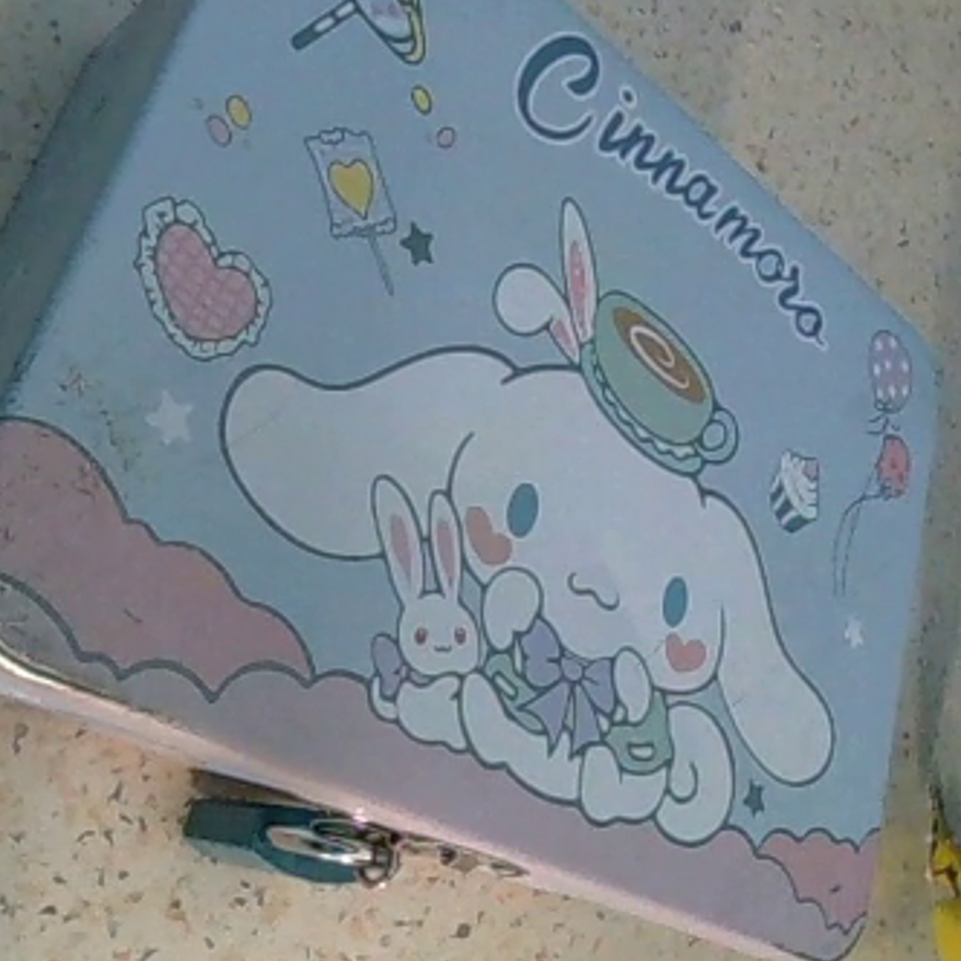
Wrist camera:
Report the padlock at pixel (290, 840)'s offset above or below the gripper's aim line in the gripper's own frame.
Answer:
down: 0.064 m
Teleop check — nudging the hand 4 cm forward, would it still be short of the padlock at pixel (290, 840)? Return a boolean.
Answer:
true
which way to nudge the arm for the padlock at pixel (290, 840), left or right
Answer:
left
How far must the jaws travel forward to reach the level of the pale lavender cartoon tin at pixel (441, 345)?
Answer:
0.080 m
